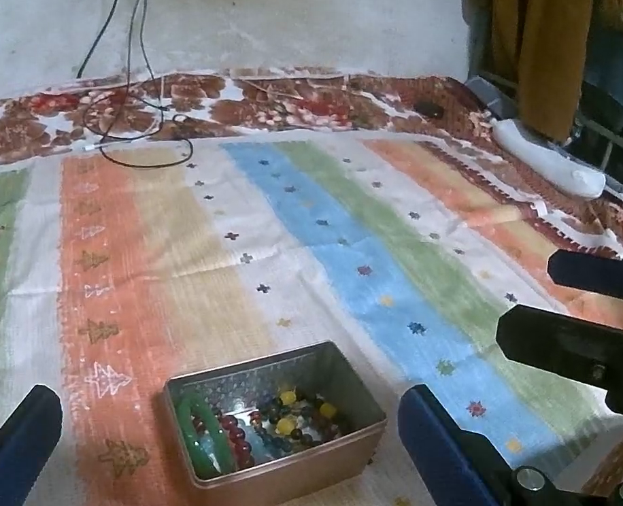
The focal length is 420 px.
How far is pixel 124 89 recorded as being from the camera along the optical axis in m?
0.952

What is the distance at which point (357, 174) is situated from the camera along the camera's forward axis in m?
0.814

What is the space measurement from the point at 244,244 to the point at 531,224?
23.50 inches

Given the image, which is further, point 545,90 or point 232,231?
point 545,90

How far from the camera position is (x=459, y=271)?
58.2cm

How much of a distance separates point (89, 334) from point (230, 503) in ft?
0.753

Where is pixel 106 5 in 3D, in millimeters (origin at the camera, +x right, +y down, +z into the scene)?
(-495, -660, 855)

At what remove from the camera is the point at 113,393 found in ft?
1.033

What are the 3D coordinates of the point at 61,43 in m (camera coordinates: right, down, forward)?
(-0.623, -0.571, 0.855)

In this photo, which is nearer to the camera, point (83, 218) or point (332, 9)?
point (83, 218)

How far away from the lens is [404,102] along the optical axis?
1223mm

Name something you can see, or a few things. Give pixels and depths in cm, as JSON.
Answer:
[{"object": "small metal tin", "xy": [294, 483], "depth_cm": 25.7}, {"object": "striped blanket", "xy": [195, 248], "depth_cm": 52.1}]

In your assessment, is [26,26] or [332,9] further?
[332,9]

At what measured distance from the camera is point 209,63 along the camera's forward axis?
3.523ft

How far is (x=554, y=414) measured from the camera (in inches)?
14.87

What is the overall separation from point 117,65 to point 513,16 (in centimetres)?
122.1

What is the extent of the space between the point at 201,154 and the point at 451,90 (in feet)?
2.984

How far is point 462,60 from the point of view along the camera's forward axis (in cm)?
141.3
